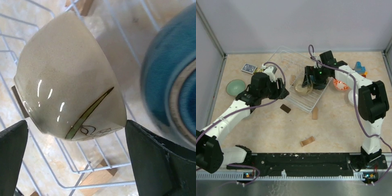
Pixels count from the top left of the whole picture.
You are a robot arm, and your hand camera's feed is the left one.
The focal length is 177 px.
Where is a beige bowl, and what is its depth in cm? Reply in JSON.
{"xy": [67, 94], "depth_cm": 11.3}
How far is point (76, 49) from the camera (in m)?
0.11
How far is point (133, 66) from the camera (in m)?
0.20
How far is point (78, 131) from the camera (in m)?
0.12
